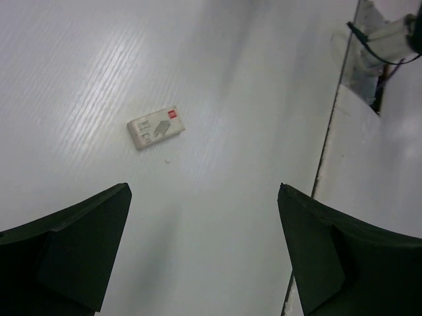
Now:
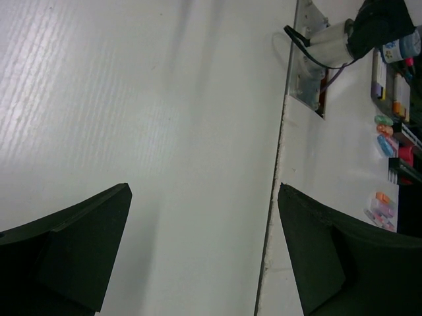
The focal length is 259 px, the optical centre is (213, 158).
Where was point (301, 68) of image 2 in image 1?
[357, 62]
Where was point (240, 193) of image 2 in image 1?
[286, 162]
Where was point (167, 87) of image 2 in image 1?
[232, 54]
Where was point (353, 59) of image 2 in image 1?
[414, 54]
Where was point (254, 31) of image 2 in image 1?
[312, 23]
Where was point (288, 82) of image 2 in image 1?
[343, 73]
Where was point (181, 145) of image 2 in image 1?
[238, 103]
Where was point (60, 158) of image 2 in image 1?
[144, 89]
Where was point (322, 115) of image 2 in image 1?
[378, 113]
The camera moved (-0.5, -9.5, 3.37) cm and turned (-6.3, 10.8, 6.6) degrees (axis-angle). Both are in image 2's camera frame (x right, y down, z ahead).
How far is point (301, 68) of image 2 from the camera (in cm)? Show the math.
In image 1: (357, 62)
Lens distortion: small
Without the rotation = (357, 62) rotated by (6.3, -10.8, -6.6) degrees = (291, 24)
Shift in y = 24 − 68 = -44 px
Pixels from centre = 24 − 158 = -134 px
Depth = (focal length × move down − pixels from centre × move ahead) / shift = (259 × (-9.5) − (-134) × 3.37) / (-44) = (-2460.5 − (-451.58)) / (-44) = -2008.92 / (-44) = 45.7 cm
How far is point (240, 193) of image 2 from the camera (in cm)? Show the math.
In image 1: (286, 162)
Lens distortion: small
Without the rotation = (286, 162) rotated by (6.3, -10.8, -6.6) degrees = (234, 128)
Shift in y = 128 − 193 = -65 px
Pixels from centre = 128 − 158 = -30 px
Depth = (focal length × move down − pixels from centre × move ahead) / shift = (259 × (-9.5) − (-30) × 3.37) / (-65) = (-2460.5 − (-101.1)) / (-65) = -2359.4 / (-65) = 36.3 cm
